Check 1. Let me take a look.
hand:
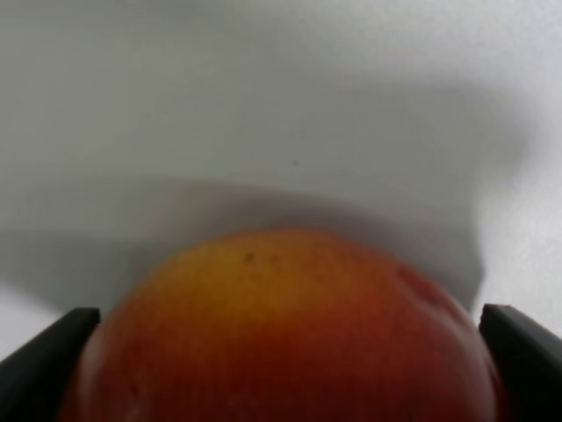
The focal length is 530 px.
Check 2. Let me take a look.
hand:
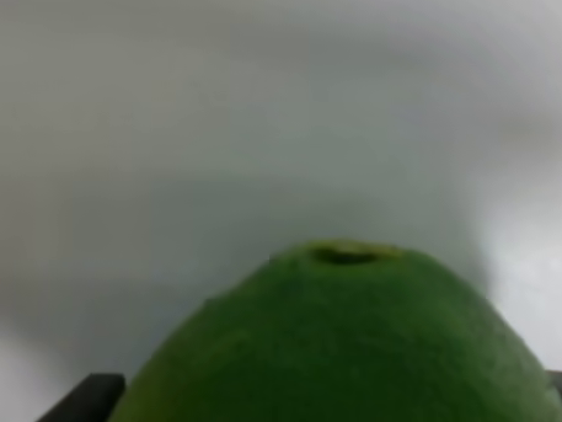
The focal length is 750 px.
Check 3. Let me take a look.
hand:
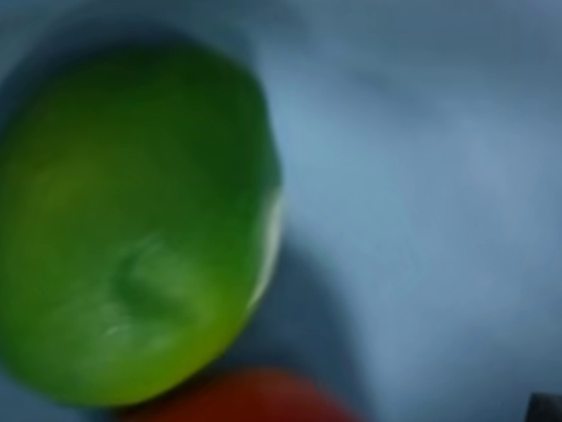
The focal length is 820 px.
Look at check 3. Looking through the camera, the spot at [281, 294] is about 217 mm away.
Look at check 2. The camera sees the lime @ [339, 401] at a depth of 78 mm.
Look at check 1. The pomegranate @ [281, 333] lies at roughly 82 mm from the camera.
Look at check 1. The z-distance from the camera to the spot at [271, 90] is 108 mm.
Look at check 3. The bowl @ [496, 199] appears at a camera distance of 192 mm.
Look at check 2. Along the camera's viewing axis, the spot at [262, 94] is 123 mm out.
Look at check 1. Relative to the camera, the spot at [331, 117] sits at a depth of 111 mm.
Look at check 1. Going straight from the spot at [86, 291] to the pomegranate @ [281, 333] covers 69 mm.
